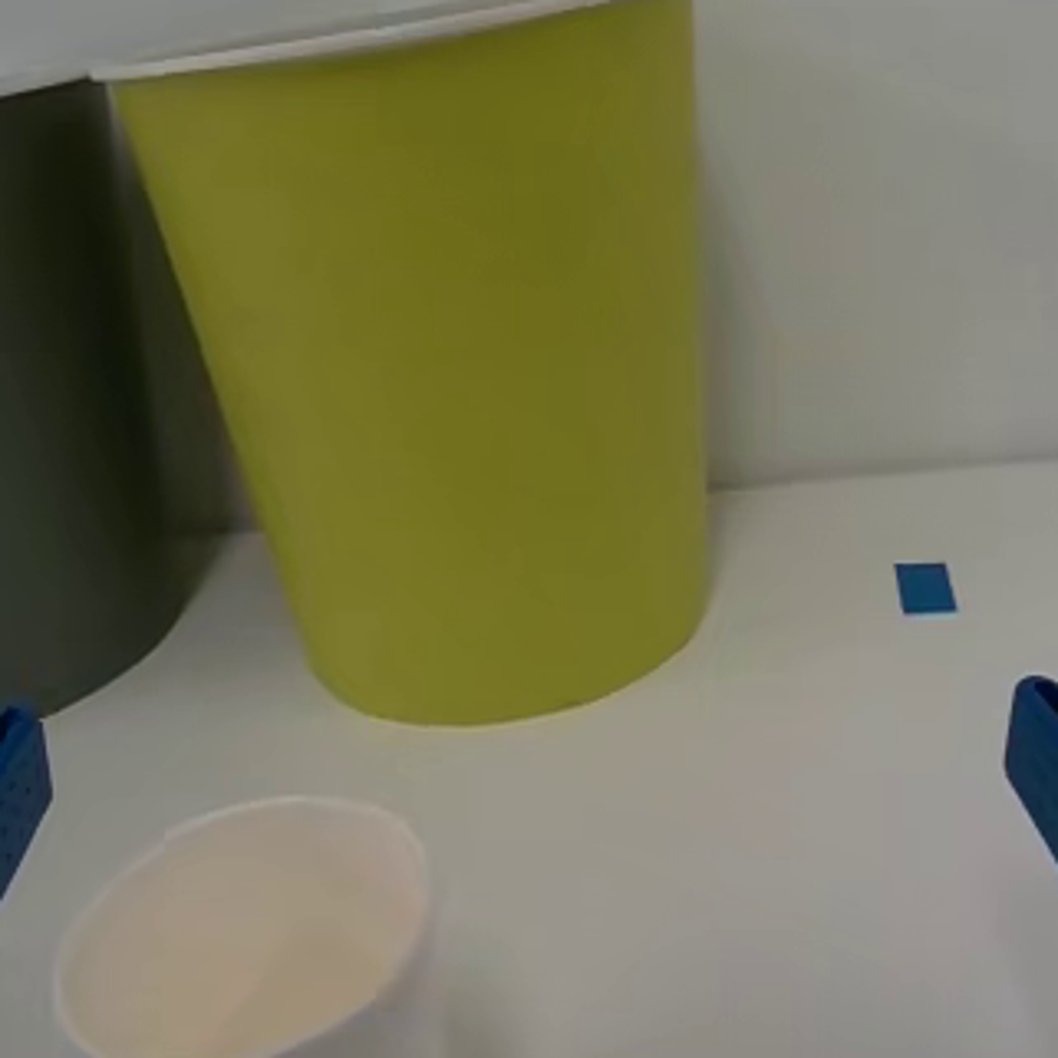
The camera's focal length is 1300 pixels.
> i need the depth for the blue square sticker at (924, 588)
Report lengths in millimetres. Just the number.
475
